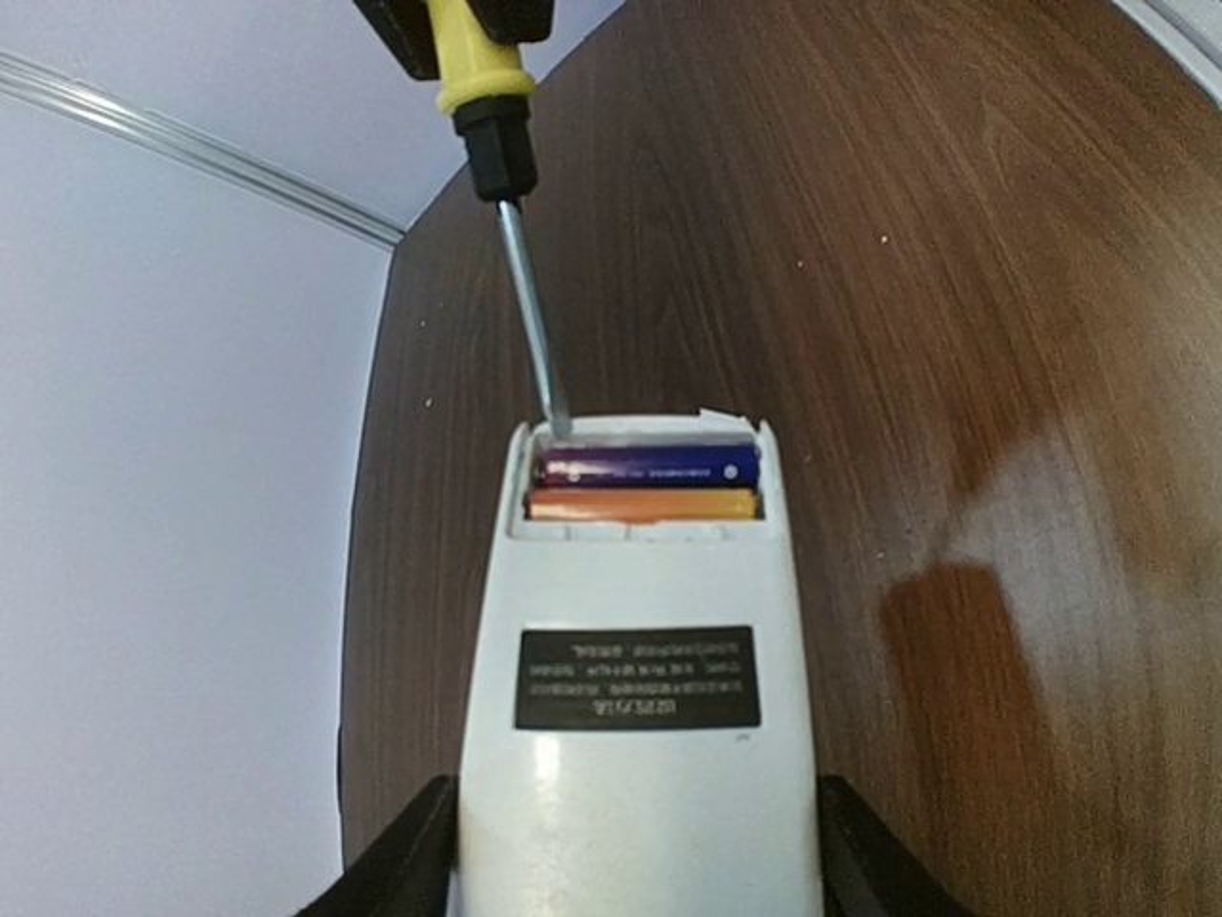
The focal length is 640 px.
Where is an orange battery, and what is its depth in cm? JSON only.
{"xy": [562, 505], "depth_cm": 12.0}
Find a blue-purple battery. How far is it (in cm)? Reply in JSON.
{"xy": [728, 463], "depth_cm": 12.6}
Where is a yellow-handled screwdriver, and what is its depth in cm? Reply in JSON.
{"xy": [434, 37], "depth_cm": 9.8}
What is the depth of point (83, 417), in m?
0.465
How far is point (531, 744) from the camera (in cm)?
8.8
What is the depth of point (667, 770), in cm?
8.5
